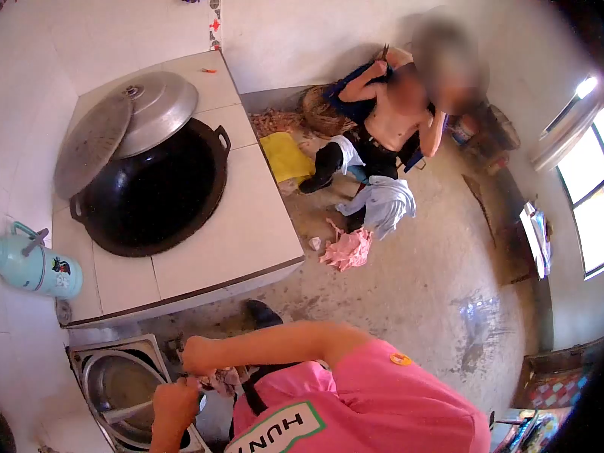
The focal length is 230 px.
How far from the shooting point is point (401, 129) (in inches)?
43.40

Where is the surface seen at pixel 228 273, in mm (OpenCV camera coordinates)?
(-202, 133, 611)

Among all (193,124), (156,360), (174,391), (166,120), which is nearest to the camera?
(174,391)

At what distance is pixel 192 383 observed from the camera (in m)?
0.319

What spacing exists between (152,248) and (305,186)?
0.963 metres

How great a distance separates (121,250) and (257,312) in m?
0.782

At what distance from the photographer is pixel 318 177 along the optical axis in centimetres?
128.6

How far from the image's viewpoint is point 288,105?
1.593 m

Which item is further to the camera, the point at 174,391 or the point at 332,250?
the point at 332,250

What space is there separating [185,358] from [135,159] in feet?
2.202

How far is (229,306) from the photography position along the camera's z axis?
3.702 ft

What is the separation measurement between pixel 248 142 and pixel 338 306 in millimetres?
972

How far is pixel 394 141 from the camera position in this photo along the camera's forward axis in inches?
45.42

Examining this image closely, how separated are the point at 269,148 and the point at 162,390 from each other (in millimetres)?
1384

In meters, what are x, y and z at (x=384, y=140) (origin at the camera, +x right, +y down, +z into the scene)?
(0.468, -0.464, 1.159)

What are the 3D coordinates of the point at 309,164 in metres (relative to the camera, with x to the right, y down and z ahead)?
(0.057, -0.418, 1.540)

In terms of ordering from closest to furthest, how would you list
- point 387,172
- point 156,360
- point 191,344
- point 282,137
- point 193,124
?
point 191,344, point 156,360, point 193,124, point 387,172, point 282,137

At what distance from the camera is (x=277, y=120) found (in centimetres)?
164.0

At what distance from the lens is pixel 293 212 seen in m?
1.303

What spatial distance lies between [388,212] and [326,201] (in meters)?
0.459

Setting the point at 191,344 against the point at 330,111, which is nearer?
the point at 191,344

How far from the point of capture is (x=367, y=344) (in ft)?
0.903

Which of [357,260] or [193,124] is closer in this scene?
[193,124]
